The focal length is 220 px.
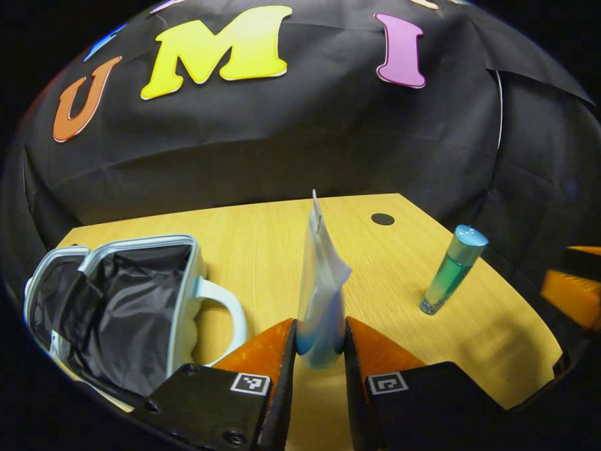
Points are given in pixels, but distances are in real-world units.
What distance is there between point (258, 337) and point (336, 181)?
466 mm

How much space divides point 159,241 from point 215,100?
1.094 ft

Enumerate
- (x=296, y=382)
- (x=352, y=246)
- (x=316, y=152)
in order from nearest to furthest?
(x=296, y=382) < (x=352, y=246) < (x=316, y=152)

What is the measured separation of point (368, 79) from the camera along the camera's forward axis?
14.29 inches

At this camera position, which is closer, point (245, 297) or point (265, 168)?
point (245, 297)

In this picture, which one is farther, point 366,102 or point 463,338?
point 366,102

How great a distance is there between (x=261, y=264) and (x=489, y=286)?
0.392m

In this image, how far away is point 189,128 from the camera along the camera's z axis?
372mm

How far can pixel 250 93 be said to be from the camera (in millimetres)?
356

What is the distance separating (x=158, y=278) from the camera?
26.3 cm

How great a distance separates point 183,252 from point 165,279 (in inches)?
2.29

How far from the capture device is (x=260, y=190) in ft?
1.635

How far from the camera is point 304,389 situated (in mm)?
149

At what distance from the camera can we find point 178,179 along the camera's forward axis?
0.437 metres

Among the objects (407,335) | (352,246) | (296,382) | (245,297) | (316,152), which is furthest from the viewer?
(316,152)

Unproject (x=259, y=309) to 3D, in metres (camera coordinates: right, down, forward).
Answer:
(-0.056, 0.124, 0.254)

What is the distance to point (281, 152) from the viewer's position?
1.474ft

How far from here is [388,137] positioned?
0.453 metres

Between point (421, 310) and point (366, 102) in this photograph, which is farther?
point (366, 102)

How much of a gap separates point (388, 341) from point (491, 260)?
0.691 meters

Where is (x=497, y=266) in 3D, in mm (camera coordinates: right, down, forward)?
(635, 150, 456)

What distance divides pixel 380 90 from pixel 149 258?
0.606 meters

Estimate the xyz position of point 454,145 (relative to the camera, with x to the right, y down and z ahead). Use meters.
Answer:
(0.449, -0.277, 0.467)
